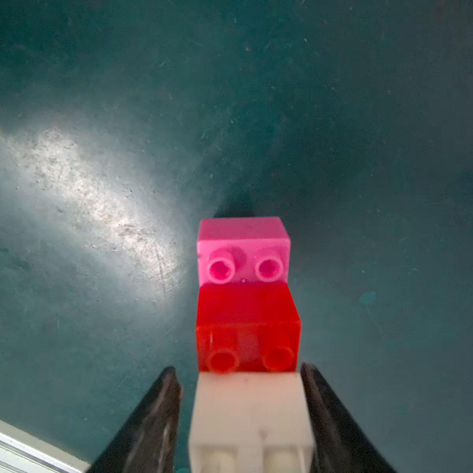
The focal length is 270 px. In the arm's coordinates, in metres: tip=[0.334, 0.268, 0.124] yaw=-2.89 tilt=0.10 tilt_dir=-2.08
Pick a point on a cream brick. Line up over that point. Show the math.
Cream brick: at (251, 414)
Going straight down, the gripper lands at: (223, 242)
Error right in the picture ~ 0.004 m
Error up in the picture ~ 0.010 m (measured parallel to the ground, though from here the point appears below the landing spot)
Picture right, in the arm's axes = (cos(yaw), sin(yaw)) = (cos(-2.89), sin(-2.89)) = (-0.969, -0.249)
Picture up, in the arm's axes = (-sin(yaw), cos(yaw)) = (0.249, -0.969)
Move = error right * picture right + error up * picture up = 0.004 * (-0.969, -0.249) + 0.010 * (0.249, -0.969) = (-0.001, -0.011) m
Goal = tip + move = (0.334, 0.268) + (-0.001, -0.011) = (0.333, 0.257) m
Length of the move = sqrt((-0.001)**2 + (-0.011)**2) = 0.011 m
Already lined up (within 0.02 m)? 0.011 < 0.02, so yes
